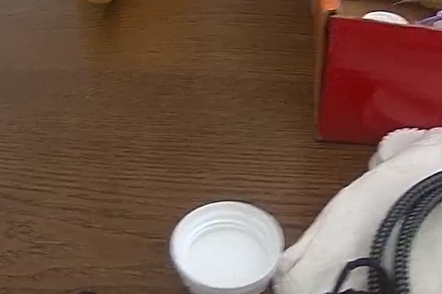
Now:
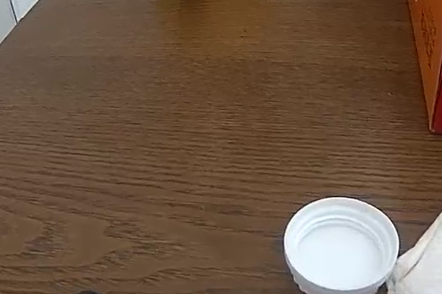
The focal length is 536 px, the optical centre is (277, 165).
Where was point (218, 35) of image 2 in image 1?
[127, 49]
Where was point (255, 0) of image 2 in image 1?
[166, 16]
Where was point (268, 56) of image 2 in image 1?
[170, 69]
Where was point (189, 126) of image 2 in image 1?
[89, 136]
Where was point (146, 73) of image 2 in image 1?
[56, 86]
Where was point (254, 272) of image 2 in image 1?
[133, 270]
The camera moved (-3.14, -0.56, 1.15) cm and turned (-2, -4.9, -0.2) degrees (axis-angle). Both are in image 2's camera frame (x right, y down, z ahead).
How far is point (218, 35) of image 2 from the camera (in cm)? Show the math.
In image 1: (127, 49)
Lens distortion: too large to triangulate
Depth ≈ 31.9 cm
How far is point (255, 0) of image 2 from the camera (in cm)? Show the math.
In image 1: (166, 16)
Lens distortion: too large to triangulate
Depth ≈ 34.8 cm
